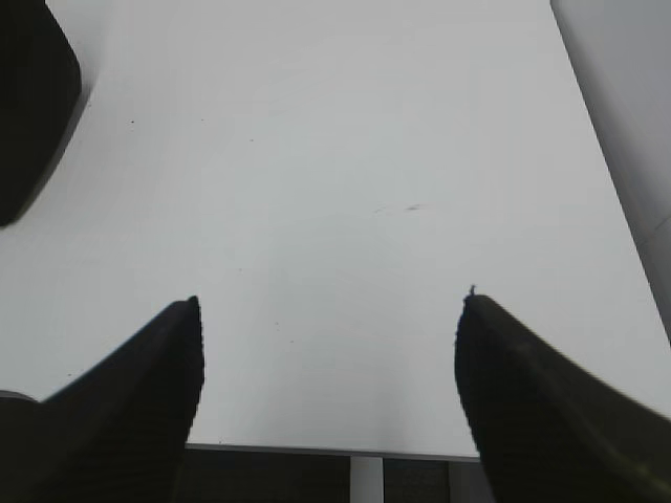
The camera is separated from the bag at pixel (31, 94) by 36.2 centimeters.
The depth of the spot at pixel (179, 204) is 38.6 centimeters.
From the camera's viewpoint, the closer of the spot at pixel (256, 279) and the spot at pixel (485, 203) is the spot at pixel (256, 279).
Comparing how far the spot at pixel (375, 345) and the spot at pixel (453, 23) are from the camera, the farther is the spot at pixel (453, 23).
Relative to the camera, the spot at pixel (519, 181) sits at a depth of 43.6 centimeters.
